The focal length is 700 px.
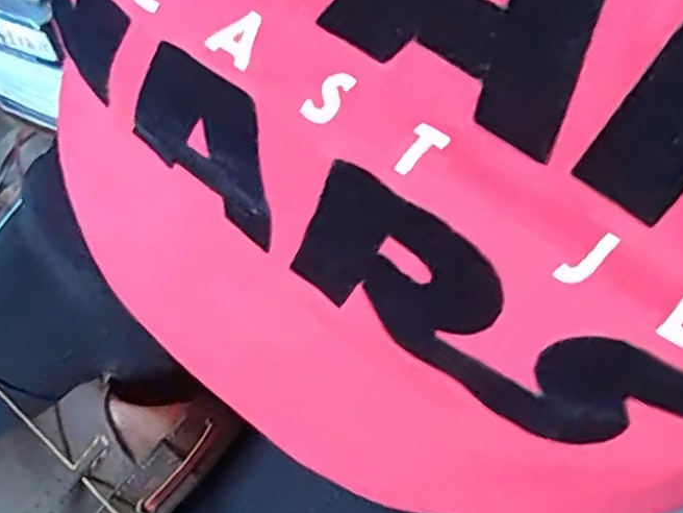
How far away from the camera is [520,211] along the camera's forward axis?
0.508 ft

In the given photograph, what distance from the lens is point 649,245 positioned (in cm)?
15.0

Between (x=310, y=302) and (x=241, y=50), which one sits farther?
(x=310, y=302)

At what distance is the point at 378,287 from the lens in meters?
0.187

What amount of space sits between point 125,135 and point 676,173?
0.505 ft

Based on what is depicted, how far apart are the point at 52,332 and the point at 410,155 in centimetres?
29.1

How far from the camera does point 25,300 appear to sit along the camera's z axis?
376 millimetres

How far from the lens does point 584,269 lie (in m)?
0.153

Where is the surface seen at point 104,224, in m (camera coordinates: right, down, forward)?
(-0.096, -0.013, 0.275)

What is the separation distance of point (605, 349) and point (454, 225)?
0.141 ft

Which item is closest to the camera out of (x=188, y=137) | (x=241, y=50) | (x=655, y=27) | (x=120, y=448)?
(x=655, y=27)

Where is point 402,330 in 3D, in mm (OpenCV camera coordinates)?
(16, 20, 192)

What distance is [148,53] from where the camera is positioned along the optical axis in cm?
17.7

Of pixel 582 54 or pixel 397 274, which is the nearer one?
pixel 582 54

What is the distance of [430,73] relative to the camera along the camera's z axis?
0.156m

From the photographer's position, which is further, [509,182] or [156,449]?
[156,449]

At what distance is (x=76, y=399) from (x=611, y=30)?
276 millimetres

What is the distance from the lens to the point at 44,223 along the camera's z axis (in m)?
0.384

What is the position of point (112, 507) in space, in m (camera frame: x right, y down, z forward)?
(-0.101, 0.111, 0.293)

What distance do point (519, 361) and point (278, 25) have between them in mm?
98

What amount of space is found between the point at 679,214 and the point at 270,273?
108mm

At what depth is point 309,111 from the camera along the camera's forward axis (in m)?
0.163

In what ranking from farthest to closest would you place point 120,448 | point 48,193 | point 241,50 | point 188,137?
point 48,193
point 120,448
point 188,137
point 241,50
